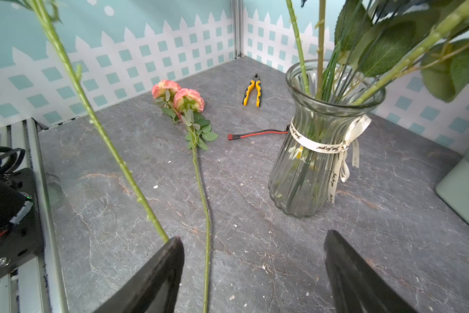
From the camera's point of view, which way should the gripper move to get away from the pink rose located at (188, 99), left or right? Right
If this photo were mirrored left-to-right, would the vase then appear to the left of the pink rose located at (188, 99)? Yes
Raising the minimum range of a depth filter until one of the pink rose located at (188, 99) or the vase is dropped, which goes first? The vase
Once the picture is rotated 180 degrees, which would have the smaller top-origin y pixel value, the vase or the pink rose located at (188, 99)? The vase
